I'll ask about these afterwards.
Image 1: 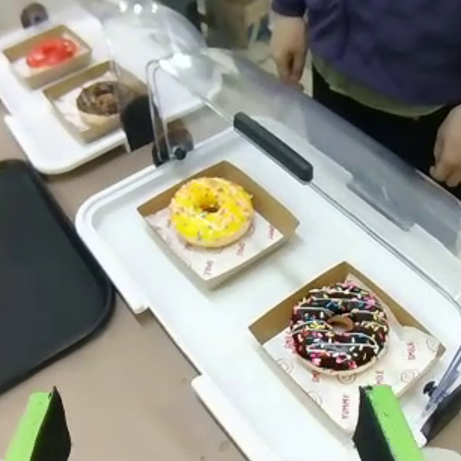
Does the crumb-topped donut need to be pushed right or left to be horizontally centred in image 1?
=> left
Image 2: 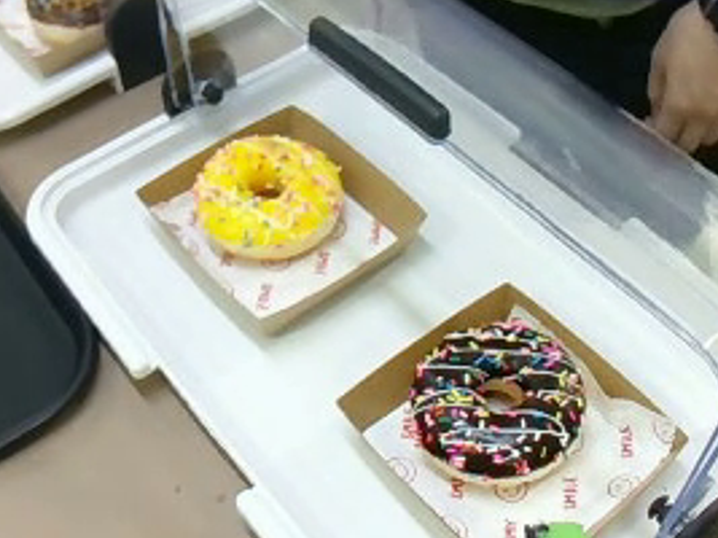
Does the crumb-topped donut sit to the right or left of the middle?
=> right
